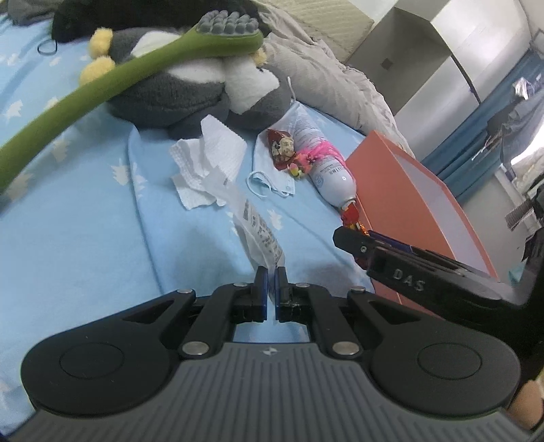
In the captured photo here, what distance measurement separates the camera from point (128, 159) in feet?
0.77

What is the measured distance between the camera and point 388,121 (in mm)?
999

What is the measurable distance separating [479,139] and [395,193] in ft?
7.49

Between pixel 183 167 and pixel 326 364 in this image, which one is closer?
pixel 326 364

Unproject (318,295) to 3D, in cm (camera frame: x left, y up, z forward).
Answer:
(-1.9, -3.3, 9.9)

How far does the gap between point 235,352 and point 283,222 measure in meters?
0.25

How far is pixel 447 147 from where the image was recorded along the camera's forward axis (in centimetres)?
200.5

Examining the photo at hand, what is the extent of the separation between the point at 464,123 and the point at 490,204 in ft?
2.64

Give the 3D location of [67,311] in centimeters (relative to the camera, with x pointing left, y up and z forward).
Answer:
(14.2, -6.8, 12.4)

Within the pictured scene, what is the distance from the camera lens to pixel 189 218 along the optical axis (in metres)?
0.23

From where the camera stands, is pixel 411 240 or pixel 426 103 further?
pixel 426 103

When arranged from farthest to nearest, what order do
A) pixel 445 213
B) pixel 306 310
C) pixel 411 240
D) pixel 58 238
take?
pixel 445 213 → pixel 411 240 → pixel 58 238 → pixel 306 310

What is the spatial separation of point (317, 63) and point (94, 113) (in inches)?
23.33

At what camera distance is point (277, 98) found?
0.35 metres

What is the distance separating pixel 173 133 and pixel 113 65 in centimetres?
11.7

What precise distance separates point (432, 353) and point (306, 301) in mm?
58

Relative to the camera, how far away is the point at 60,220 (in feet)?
0.51

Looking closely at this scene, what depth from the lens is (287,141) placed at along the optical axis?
369mm

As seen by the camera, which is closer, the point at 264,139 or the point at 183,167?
the point at 183,167

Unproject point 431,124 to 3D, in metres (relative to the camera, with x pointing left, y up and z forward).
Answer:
(-1.423, 0.790, 1.844)

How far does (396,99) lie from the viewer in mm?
1752

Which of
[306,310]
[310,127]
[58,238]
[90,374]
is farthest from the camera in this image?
[310,127]

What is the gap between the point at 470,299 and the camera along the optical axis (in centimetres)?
9.2
